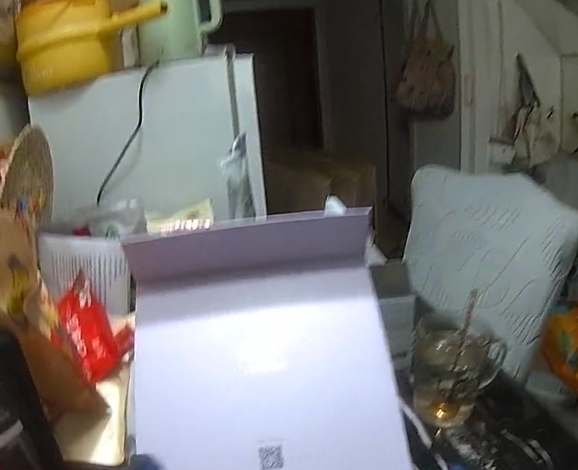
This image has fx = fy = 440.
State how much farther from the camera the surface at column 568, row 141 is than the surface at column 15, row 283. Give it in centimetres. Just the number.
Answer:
168.2
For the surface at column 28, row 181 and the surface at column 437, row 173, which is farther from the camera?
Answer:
surface at column 437, row 173
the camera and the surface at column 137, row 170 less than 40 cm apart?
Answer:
no
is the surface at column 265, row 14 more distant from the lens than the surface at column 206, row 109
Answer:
yes
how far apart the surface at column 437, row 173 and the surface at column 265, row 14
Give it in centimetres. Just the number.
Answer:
320.3
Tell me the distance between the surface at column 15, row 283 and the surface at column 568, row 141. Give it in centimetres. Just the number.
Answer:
242.5
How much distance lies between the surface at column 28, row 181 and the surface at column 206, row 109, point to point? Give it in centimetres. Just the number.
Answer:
46.0
